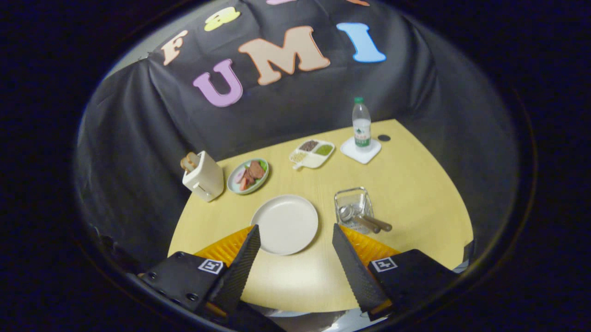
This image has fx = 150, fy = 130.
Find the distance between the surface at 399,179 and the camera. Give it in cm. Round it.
Approximately 38 centimetres.
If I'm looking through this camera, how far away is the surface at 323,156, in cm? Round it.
It's about 56 centimetres away.
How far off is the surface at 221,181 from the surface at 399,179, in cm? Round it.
I'd say 73 centimetres.
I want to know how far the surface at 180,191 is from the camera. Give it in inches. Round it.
35 inches.
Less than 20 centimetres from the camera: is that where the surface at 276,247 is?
No.
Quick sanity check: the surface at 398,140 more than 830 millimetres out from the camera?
No.
